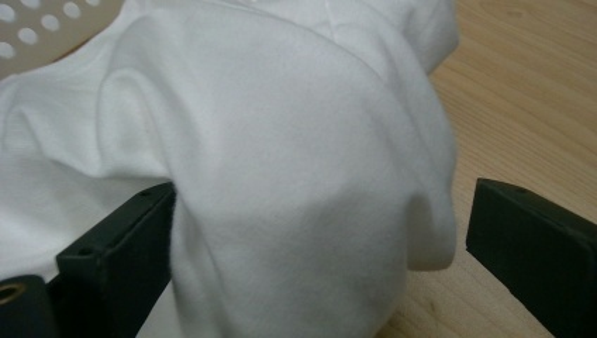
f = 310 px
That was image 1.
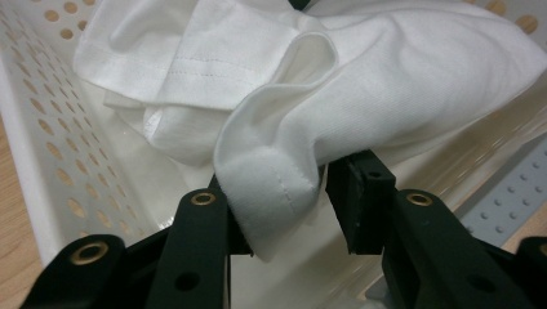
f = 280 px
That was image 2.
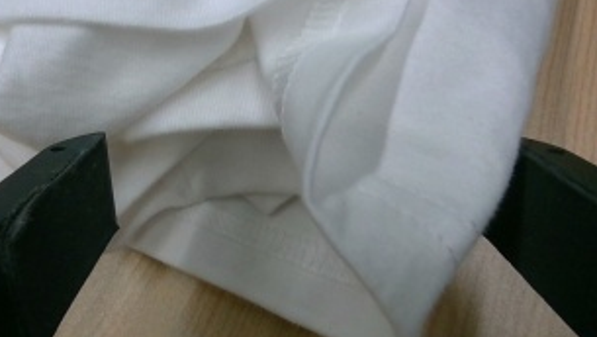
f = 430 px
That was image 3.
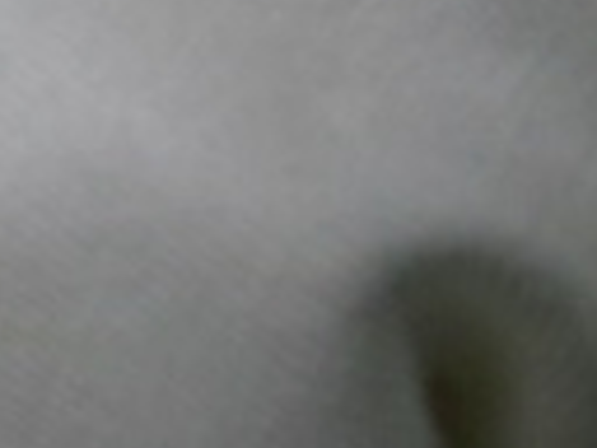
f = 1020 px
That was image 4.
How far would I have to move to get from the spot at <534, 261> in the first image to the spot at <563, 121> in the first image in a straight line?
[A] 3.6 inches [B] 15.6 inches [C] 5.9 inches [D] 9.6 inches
C
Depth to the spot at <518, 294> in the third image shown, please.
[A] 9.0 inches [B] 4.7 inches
B
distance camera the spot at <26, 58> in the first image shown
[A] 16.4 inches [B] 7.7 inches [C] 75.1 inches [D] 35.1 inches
B
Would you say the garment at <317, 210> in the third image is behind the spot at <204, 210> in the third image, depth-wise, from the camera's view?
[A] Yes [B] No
B
